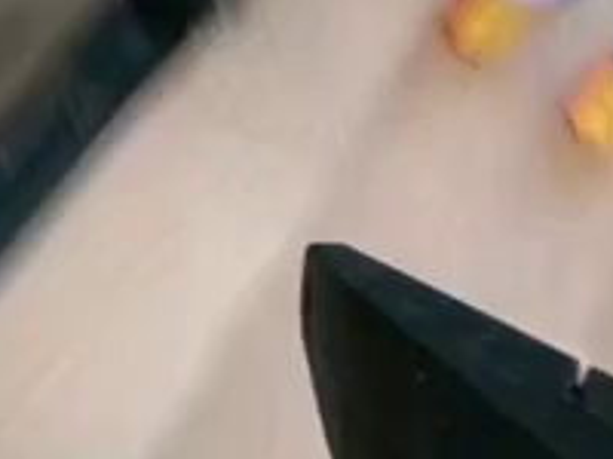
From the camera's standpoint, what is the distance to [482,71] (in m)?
0.262

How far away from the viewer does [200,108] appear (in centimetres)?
23.4

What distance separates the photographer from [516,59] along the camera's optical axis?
0.267m

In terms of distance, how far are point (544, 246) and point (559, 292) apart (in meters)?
0.011

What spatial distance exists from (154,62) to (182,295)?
0.193ft

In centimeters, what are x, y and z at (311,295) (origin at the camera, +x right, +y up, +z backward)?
(0.0, -0.7, -11.1)

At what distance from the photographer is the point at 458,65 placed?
10.28 inches

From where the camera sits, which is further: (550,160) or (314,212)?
(550,160)

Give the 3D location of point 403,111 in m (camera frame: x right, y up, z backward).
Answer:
(0.022, 0.029, -0.250)

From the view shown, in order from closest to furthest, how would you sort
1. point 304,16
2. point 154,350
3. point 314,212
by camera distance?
point 154,350 < point 314,212 < point 304,16

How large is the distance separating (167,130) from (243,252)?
34mm

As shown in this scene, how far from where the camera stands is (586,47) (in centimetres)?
27.5

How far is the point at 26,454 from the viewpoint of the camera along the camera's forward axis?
0.623 feet

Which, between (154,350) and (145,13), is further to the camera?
(145,13)

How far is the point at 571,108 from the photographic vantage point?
0.261 metres

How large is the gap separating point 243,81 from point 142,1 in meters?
0.031

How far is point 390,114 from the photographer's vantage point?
249 millimetres

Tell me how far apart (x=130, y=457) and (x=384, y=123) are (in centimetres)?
10.0

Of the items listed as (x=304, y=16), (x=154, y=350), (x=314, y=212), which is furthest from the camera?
(x=304, y=16)

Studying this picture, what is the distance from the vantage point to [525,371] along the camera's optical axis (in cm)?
8.3

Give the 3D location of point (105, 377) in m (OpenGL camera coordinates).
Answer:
(-0.040, -0.030, -0.201)
